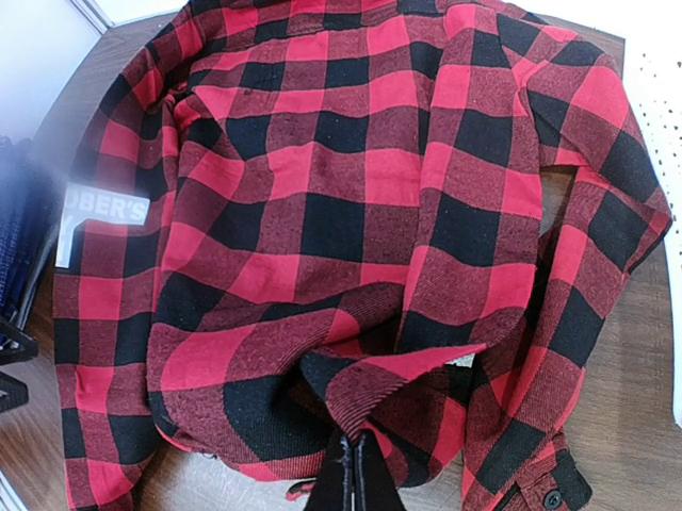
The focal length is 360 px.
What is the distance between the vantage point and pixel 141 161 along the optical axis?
290 millimetres

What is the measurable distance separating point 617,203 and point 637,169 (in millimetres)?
26

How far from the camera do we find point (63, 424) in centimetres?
19.4

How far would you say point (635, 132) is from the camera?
16.4 cm

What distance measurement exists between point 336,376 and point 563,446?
16.3cm

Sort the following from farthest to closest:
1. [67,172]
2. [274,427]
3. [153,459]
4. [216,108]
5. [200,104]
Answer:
[67,172] → [200,104] → [216,108] → [153,459] → [274,427]

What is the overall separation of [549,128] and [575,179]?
0.039 m

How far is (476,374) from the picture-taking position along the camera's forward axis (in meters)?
0.185

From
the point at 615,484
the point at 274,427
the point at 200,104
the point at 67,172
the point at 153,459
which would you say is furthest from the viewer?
the point at 67,172

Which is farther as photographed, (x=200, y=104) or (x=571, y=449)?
(x=200, y=104)

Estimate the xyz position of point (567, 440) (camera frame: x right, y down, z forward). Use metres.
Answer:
(0.135, 0.114, 0.172)

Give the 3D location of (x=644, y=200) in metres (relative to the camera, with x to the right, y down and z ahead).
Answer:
(0.184, -0.033, 0.169)

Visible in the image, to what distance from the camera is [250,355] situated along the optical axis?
147 mm

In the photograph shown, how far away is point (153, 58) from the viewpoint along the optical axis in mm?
282

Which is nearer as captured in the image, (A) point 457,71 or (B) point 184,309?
(B) point 184,309

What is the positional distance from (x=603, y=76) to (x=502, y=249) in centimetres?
14.2

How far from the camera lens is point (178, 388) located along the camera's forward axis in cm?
14.2

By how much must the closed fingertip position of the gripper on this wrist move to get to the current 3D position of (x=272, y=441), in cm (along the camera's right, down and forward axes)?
(-3.1, 1.9, 3.5)

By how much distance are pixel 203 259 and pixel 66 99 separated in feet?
1.652

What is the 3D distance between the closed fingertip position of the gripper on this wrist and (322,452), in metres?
0.042

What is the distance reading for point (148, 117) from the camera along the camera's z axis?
1.028 feet

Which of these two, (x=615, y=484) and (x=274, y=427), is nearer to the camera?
(x=274, y=427)

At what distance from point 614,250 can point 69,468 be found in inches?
15.77

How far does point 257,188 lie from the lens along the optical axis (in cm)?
26.5

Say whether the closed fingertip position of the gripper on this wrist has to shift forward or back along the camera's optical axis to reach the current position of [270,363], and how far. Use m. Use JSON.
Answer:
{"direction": "forward", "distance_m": 0.050}

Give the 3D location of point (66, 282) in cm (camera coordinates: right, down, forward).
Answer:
(-22.3, 2.3, 22.8)

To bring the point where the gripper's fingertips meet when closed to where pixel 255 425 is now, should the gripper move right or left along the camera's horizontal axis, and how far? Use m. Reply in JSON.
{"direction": "left", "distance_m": 0.038}
